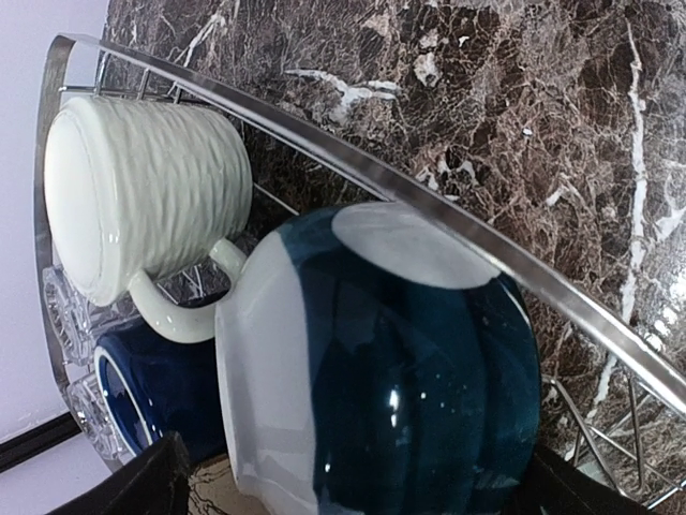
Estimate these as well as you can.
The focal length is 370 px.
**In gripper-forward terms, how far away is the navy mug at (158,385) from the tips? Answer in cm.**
Still 4.3 cm.

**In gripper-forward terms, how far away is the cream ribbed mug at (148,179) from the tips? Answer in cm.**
Still 6.5 cm.

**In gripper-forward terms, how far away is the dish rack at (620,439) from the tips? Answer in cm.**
Still 2.3 cm.

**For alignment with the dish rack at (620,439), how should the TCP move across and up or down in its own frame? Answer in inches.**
The alignment correction needed for the dish rack at (620,439) in the gripper's frame is 5.7 in to the right and 2.1 in down.

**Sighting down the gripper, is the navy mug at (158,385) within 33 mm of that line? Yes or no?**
No

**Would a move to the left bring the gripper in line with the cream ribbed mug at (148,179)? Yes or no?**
Yes

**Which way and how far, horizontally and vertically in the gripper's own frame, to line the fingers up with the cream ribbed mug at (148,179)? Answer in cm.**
You'd move 7.4 cm to the left and 6.3 cm up.

